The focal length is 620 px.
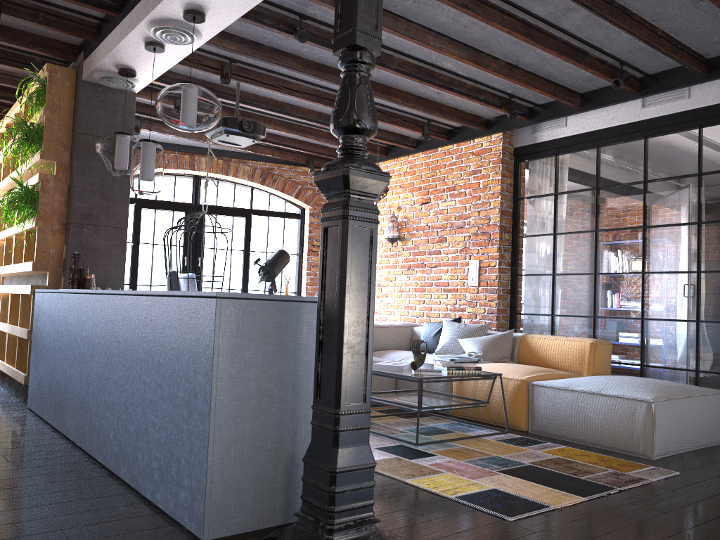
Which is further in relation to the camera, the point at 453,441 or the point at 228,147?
the point at 228,147

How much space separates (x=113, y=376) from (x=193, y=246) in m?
5.23

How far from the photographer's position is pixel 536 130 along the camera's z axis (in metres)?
5.97

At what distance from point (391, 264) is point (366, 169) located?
17.1 feet

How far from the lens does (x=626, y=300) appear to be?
517 cm

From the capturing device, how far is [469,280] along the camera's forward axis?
20.6ft

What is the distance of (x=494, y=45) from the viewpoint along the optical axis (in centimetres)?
448

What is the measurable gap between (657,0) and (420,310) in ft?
12.6

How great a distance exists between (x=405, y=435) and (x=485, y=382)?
91cm

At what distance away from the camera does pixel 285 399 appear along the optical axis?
2259mm

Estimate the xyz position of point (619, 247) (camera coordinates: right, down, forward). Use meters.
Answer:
(2.19, -0.22, 5.25)

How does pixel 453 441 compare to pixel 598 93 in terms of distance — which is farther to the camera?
pixel 598 93

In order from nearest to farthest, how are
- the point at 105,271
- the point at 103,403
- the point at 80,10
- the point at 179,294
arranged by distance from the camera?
the point at 179,294
the point at 103,403
the point at 80,10
the point at 105,271

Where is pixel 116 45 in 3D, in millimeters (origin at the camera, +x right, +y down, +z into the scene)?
(-1563, -1467, 4001)

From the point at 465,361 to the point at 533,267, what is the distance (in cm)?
220

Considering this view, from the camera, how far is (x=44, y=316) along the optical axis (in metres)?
4.14

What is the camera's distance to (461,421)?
4438mm

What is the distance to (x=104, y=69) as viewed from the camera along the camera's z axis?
174 inches

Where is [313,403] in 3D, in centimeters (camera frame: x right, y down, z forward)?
(-16, 44, 210)

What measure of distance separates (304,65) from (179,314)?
3.07 meters

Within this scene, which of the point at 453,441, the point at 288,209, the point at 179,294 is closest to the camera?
the point at 179,294

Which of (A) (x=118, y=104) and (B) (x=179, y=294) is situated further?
(A) (x=118, y=104)

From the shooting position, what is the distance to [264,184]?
26.4 ft
